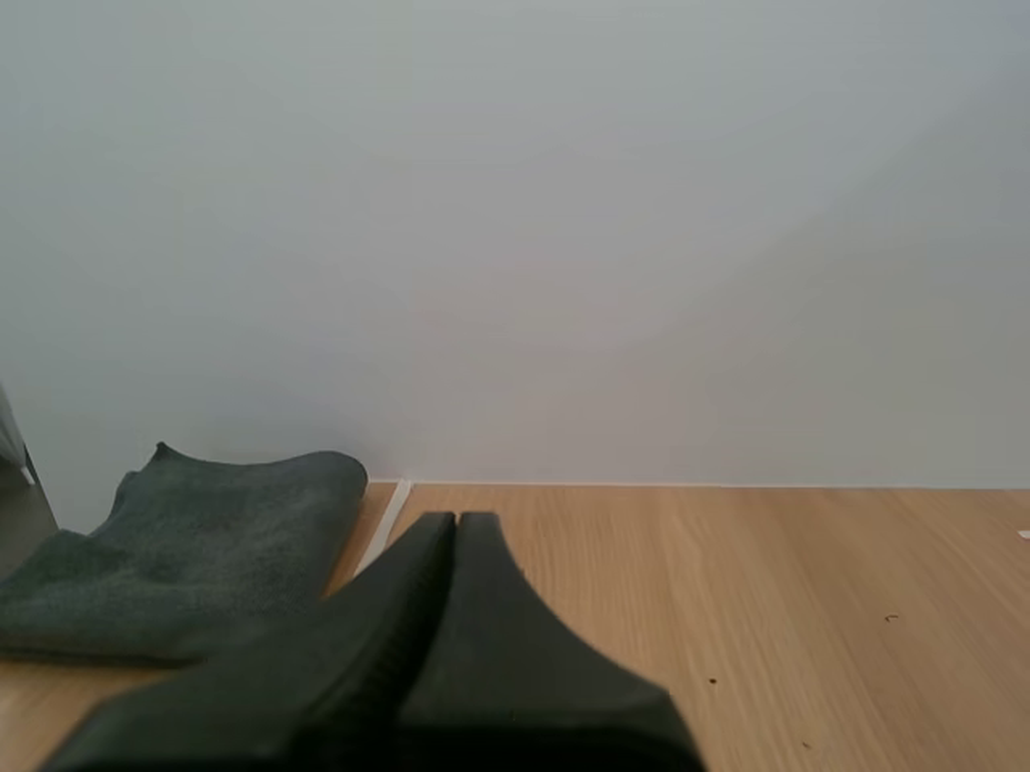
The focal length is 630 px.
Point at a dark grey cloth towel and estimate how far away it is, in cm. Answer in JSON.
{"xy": [195, 546], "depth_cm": 40.0}
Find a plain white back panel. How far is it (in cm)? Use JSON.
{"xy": [564, 242], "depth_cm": 43.9}
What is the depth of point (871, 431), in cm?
47.0
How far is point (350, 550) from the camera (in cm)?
42.9
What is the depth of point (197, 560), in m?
0.38
